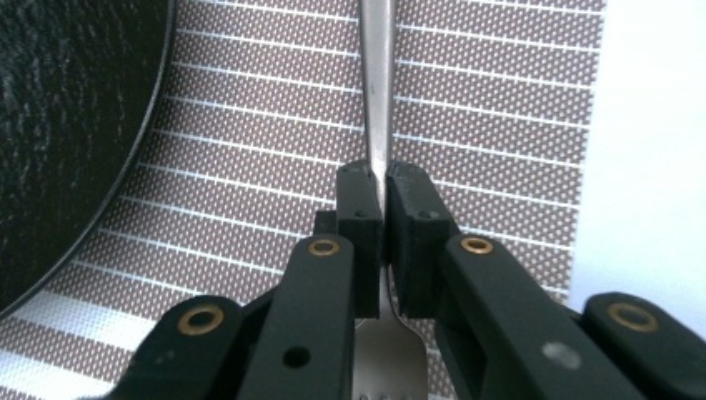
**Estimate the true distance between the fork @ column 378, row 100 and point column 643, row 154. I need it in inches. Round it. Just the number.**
3

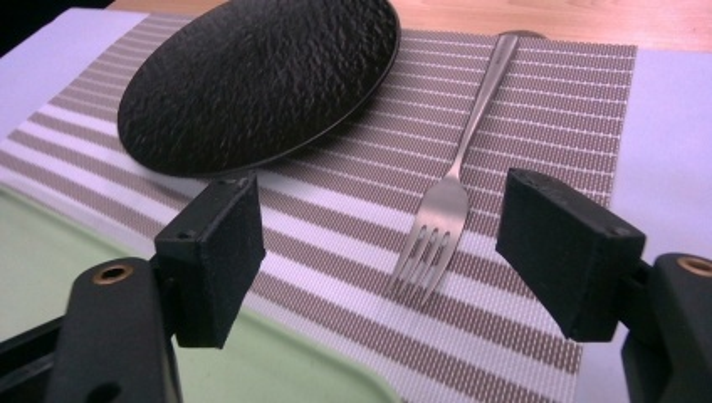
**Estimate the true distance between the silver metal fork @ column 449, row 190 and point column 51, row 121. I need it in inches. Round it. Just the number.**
14

